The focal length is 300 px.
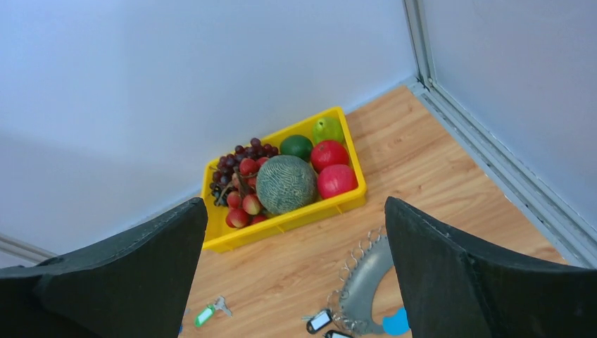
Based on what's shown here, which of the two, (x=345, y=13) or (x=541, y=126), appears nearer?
(x=541, y=126)

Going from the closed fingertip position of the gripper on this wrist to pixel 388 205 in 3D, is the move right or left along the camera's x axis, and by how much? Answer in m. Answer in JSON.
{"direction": "right", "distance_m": 0.050}

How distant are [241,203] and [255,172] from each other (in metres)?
0.069

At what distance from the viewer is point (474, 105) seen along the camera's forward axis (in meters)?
0.571

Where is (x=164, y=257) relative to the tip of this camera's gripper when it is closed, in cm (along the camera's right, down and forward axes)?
(-3.9, 1.3, -4.7)

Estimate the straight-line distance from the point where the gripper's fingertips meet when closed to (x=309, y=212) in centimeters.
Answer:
40.3

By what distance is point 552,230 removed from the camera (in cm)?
42.5

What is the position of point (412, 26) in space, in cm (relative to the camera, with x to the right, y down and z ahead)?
(24.6, -29.7, 63.3)

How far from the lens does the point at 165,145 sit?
731mm

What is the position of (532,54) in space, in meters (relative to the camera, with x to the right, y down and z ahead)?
(0.297, -0.141, 0.375)

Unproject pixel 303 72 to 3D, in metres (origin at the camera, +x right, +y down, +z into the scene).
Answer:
(0.017, -0.210, 0.672)

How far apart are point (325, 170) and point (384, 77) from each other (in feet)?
1.026

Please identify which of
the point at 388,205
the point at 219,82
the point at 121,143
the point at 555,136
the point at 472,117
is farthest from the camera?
the point at 121,143

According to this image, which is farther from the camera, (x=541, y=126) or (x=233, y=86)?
(x=233, y=86)

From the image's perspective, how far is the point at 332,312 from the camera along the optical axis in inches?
18.93

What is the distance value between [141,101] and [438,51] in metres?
0.630

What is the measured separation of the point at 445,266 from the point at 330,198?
0.452 meters

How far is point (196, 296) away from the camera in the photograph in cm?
62.1

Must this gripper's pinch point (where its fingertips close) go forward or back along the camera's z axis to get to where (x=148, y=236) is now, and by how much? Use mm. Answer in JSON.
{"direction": "back", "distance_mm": 56}

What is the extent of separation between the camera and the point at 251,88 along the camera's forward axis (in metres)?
0.675

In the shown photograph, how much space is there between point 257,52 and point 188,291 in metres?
0.575

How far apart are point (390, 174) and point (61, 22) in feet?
2.138

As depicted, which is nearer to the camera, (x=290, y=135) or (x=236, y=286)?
(x=236, y=286)

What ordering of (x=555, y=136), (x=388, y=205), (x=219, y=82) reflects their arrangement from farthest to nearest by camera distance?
(x=219, y=82), (x=555, y=136), (x=388, y=205)

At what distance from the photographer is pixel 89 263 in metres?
0.069

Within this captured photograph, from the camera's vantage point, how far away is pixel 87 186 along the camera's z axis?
76.7 cm

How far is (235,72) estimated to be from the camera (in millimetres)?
642
